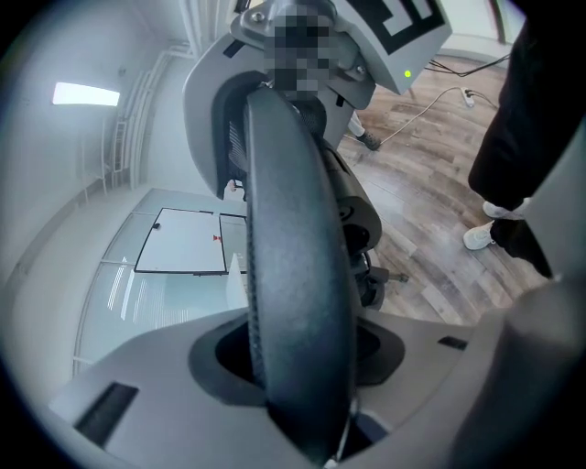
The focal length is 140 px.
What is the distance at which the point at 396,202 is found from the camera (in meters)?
0.84

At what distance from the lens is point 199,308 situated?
113.6cm

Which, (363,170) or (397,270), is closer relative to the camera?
(397,270)

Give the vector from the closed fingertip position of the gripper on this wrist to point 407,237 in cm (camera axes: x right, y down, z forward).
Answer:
(76.8, -3.5, 66.8)

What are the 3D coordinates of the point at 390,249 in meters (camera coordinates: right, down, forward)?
(0.701, 0.105, 0.873)

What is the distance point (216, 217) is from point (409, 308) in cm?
244.2

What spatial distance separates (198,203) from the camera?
8.131 ft

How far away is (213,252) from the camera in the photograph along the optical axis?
140.9 cm

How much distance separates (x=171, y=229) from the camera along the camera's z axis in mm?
1341

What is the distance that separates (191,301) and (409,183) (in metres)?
2.15

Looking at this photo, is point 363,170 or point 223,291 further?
point 223,291

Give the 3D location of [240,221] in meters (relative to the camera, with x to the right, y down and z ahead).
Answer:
(-1.043, -0.274, 2.623)

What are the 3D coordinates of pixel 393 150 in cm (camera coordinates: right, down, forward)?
(77.5, -65.5, 83.3)

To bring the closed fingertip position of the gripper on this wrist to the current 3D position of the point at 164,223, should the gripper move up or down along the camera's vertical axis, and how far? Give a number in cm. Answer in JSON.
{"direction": "up", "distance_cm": 19.1}

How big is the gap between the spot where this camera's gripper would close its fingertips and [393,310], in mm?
1111

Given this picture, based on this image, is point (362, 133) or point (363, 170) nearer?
point (362, 133)

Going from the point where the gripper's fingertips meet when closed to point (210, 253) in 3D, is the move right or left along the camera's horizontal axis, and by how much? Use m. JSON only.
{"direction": "left", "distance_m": 0.916}

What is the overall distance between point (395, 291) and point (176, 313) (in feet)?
6.14

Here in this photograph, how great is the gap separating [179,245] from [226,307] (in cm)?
83.6

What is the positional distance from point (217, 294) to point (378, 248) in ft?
5.38

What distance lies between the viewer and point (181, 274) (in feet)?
3.39

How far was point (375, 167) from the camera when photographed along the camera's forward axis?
96.1 cm

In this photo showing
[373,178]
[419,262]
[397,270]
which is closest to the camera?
[419,262]

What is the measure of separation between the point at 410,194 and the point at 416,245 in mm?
351

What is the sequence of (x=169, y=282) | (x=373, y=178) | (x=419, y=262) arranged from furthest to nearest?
(x=169, y=282), (x=373, y=178), (x=419, y=262)

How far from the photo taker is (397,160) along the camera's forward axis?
32.01 inches

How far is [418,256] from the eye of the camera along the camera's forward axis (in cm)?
71.2
